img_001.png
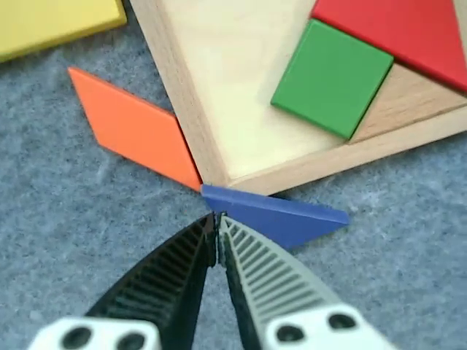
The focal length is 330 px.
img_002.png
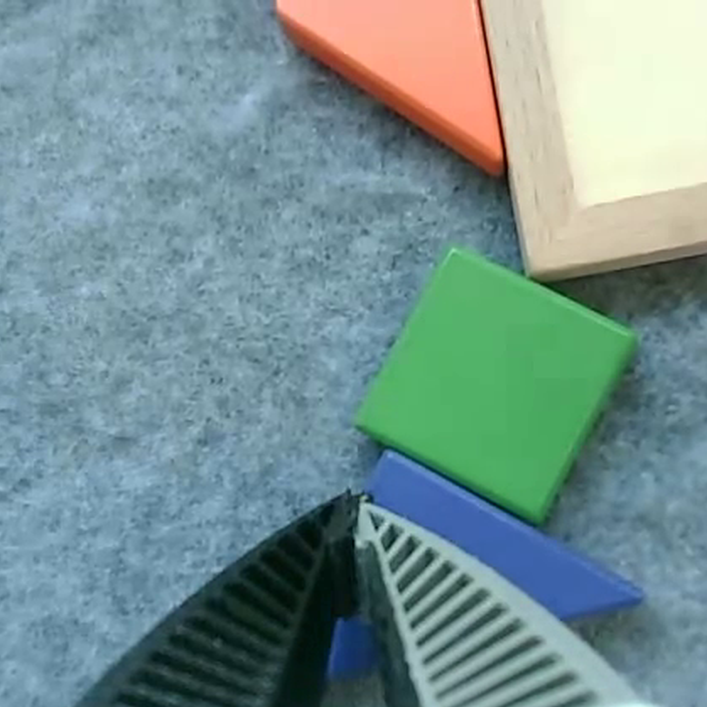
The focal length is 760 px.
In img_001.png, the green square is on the right.
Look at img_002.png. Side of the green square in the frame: right.
